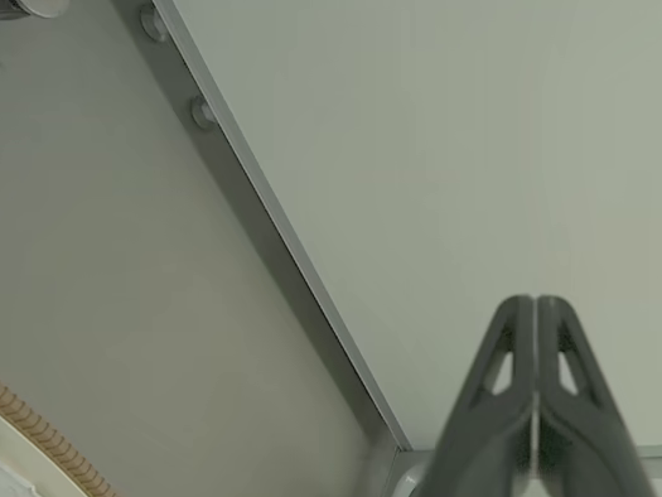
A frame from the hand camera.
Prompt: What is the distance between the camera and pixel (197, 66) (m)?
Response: 0.68 m

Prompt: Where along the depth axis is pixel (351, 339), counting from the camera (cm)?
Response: 83 cm

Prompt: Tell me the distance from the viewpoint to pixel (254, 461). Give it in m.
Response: 0.78 m

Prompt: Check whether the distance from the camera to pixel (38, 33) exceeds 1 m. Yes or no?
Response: No

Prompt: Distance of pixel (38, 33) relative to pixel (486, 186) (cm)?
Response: 42 cm

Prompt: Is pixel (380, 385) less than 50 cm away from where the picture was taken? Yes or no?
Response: No

